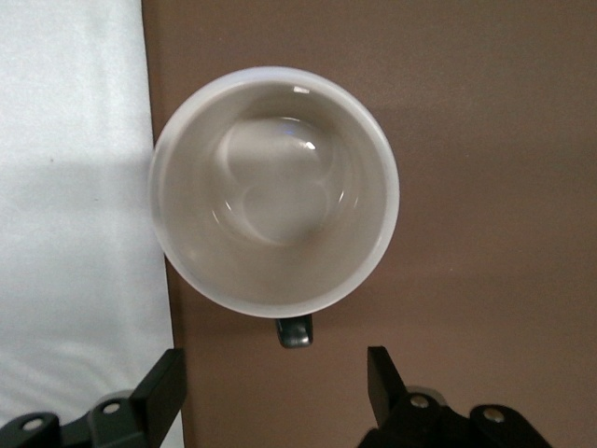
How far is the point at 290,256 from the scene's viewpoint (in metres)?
0.221

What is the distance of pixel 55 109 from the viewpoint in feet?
0.681

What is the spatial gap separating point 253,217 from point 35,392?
198 mm

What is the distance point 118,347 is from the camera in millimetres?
241

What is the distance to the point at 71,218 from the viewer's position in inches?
8.73

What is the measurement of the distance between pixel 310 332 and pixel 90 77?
0.614 ft

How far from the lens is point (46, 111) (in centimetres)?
20.8

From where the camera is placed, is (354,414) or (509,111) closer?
(509,111)

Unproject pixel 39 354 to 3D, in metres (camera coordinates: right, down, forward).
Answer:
(-0.177, 0.087, 0.242)

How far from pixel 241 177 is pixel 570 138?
0.200 m

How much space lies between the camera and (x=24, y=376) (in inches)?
9.67

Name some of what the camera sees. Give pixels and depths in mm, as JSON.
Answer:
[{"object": "mug", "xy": [274, 192], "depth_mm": 221}]

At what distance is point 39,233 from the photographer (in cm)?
22.4

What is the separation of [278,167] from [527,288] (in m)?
0.182

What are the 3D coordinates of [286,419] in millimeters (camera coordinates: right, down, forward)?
(-10, 140, 259)

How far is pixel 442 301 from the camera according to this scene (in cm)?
23.9

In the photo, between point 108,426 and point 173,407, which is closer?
point 108,426

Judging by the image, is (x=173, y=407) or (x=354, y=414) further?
(x=354, y=414)
